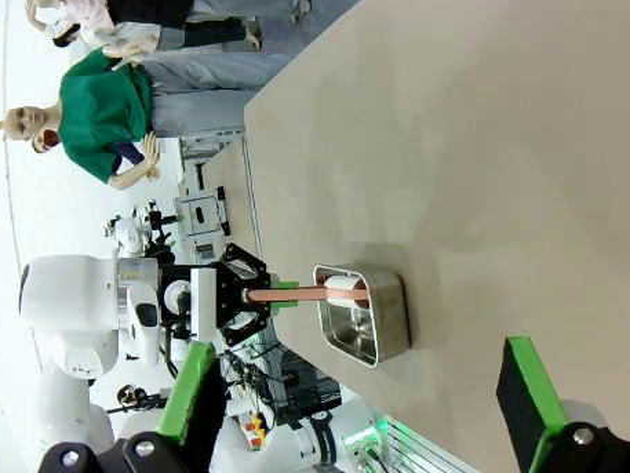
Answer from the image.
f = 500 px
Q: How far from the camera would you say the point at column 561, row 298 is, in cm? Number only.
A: 38.4
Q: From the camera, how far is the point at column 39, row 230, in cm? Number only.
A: 396.3
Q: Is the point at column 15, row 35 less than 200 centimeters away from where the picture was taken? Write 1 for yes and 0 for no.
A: 0
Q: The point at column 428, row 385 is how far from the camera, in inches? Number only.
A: 23.8
